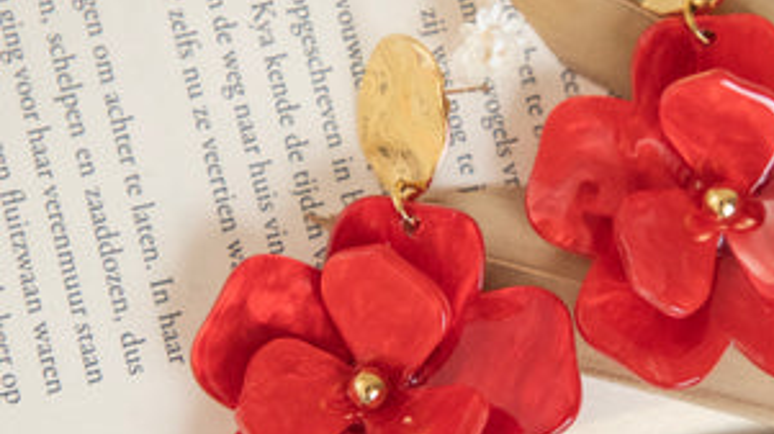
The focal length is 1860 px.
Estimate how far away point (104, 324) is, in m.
0.227
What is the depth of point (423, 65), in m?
0.219
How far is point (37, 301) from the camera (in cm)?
22.8
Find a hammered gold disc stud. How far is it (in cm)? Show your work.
Location: (402, 116)
Edge pixels: (399, 34), (405, 222)
Size in the image = √((405 - 399)² + (222 - 34)²) = 188 px
Real size ≈ 2.2 cm
Distance from the camera = focal length · real size / size in the image = 1860 · 2.2 / 188 = 21.8 cm
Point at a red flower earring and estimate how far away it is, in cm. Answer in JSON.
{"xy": [384, 365], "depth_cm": 21.3}
